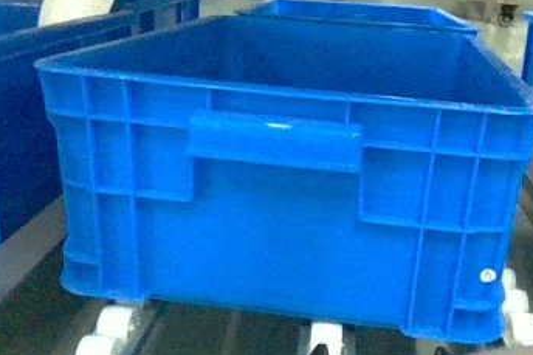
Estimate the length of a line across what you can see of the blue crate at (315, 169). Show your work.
Physical span ≈ 29.3 cm
Opposite edges: (58, 137), (516, 194)
Span in the image = sqrt((516 - 58)^2 + (194 - 137)^2) = 462 px
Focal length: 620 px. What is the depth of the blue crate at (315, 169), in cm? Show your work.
Distance from the camera = focal length * physical span / span in the image = 620 * 29.3 / 462 = 39.3 cm
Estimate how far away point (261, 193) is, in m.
0.40
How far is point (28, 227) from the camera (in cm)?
48.6
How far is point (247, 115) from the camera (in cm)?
37.0
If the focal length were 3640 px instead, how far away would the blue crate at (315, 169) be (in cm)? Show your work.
Distance from the camera = focal length * physical span / span in the image = 3640 * 29.3 / 462 = 230.8 cm
